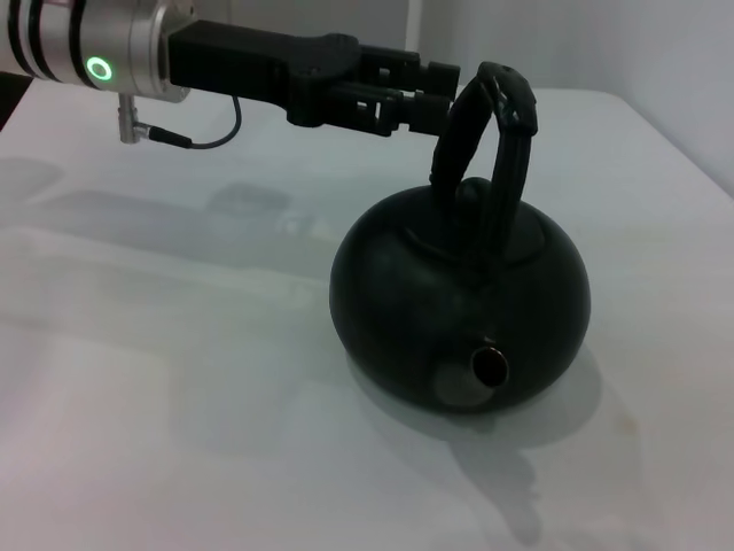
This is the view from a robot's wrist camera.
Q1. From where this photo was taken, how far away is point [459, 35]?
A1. roughly 95.8 centimeters

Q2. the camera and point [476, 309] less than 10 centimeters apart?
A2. no

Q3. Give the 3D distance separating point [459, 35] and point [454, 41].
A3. roughly 1.1 centimeters

